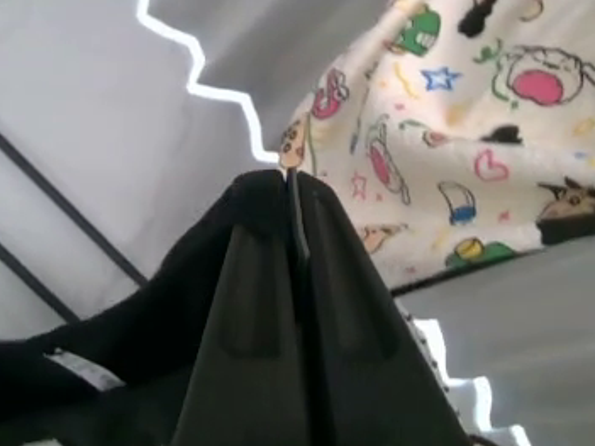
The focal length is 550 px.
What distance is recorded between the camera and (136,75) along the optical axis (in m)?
1.151

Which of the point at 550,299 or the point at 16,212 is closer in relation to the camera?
the point at 16,212

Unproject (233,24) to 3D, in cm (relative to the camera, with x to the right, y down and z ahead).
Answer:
(-14.3, -43.3, 117.7)

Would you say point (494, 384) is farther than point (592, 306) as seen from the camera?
Yes

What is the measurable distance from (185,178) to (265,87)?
0.292 metres

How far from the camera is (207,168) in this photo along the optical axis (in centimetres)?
120.0

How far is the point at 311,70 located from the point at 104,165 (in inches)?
18.75

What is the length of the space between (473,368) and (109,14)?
1.251 metres

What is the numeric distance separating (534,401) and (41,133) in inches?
51.81

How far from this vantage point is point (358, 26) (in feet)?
3.522

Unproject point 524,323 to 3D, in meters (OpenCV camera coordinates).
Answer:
(0.510, 0.226, 1.321)

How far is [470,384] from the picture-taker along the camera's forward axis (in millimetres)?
1535

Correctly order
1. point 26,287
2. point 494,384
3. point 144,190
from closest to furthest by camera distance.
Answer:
point 26,287 → point 144,190 → point 494,384

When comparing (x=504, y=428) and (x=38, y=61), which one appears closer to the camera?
(x=38, y=61)

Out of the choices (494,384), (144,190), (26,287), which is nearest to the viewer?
(26,287)

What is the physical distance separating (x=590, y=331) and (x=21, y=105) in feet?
4.098

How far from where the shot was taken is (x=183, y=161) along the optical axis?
3.813 ft

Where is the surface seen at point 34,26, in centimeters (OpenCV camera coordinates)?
(-52.3, -39.1, 102.7)

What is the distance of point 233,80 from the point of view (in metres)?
1.263

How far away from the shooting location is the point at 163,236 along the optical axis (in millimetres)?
1075

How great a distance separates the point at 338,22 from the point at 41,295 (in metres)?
0.749

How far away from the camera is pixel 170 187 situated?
1.119m

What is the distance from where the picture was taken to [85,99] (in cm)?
105.3
